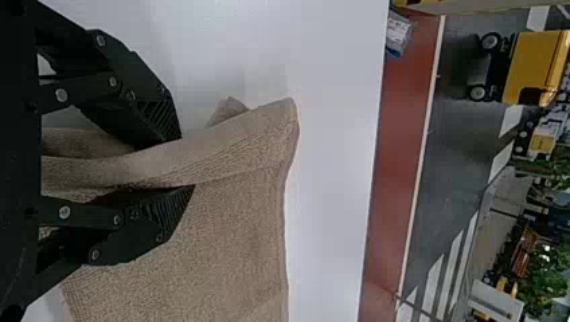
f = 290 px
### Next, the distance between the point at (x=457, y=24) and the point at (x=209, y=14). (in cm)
About 300.5 cm

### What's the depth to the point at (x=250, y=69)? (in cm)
About 21.1 cm

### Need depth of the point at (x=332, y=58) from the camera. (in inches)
About 10.6 in

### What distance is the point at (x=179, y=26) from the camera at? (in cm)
About 17.0 cm

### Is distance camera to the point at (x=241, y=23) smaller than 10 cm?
No

